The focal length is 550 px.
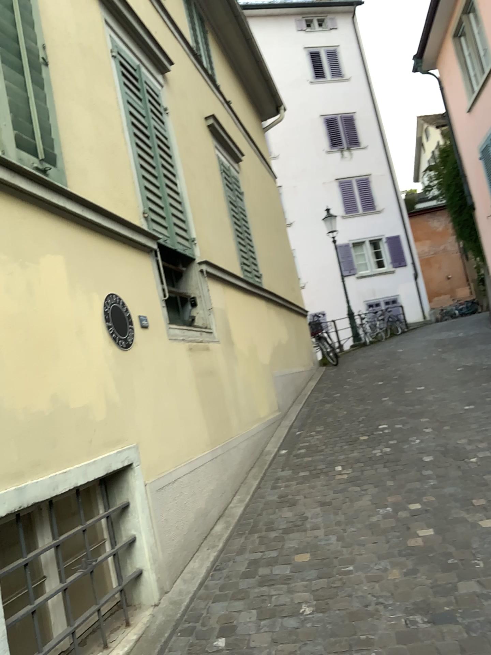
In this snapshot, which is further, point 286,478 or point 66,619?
point 286,478

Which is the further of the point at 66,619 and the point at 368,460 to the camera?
the point at 368,460

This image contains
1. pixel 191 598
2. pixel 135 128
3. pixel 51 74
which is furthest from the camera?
pixel 135 128

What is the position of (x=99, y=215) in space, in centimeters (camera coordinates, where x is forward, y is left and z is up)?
(327, 88, 66)

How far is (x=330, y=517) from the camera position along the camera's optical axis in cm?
359

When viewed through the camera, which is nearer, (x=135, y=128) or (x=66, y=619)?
(x=66, y=619)

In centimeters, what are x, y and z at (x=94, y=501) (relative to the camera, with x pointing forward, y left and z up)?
(289, 80, -93)

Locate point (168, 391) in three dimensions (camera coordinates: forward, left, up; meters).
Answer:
(3.68, 0.52, -0.44)

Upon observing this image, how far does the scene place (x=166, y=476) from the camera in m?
3.31

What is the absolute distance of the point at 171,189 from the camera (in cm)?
498

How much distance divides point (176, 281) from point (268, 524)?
2.13 metres

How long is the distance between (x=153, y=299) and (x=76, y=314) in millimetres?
1052

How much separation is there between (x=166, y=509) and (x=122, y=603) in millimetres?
568

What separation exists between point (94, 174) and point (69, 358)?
1.34 meters

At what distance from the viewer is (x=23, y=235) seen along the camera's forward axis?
255cm

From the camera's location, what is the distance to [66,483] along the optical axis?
237 centimetres

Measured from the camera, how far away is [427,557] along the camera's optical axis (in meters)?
2.83

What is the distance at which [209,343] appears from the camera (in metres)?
4.68

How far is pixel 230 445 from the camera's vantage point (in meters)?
4.59

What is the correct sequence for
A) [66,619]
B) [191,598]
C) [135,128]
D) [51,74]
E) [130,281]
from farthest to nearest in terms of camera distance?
[135,128], [130,281], [51,74], [191,598], [66,619]

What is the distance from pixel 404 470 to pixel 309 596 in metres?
1.71

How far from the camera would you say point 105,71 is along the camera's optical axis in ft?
13.0

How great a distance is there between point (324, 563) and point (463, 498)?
3.49 ft
